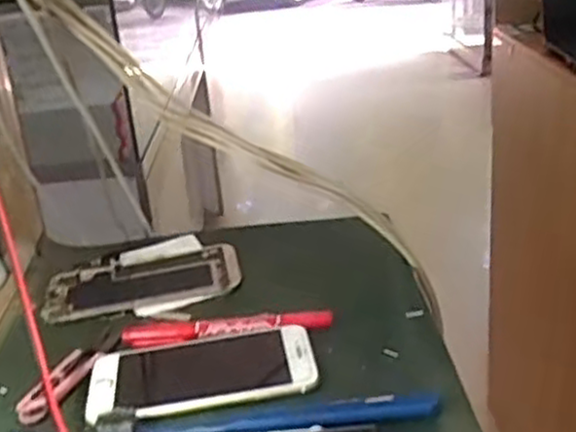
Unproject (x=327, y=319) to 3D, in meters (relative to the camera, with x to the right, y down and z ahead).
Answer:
(0.026, 0.068, 0.497)

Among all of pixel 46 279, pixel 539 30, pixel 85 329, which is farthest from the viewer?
pixel 539 30

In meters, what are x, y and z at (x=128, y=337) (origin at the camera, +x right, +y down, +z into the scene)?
(-0.105, 0.080, 0.499)

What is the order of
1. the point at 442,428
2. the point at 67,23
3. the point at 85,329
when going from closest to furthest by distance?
1. the point at 442,428
2. the point at 67,23
3. the point at 85,329

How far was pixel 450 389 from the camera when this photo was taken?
42.7cm

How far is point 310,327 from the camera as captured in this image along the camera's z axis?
494 mm

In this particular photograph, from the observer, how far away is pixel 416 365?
45.3cm

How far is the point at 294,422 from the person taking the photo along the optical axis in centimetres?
40.7

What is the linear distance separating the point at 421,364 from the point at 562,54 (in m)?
0.63

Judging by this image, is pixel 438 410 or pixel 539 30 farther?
pixel 539 30

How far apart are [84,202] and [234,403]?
25.5 centimetres

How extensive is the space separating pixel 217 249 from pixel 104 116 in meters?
0.14

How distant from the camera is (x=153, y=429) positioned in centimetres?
41.8

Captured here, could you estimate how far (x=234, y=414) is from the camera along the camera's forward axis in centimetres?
42.2

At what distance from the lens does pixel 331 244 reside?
2.126 feet

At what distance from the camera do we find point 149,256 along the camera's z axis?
60.7cm

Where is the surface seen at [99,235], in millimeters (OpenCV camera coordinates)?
(-159, 17, 637)

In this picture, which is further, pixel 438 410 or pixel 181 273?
pixel 181 273

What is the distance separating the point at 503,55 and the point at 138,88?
0.87 metres

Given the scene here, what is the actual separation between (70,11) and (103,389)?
0.23 m

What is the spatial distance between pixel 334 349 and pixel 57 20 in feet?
0.87

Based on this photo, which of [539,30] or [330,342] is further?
[539,30]

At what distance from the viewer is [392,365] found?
1.490 ft
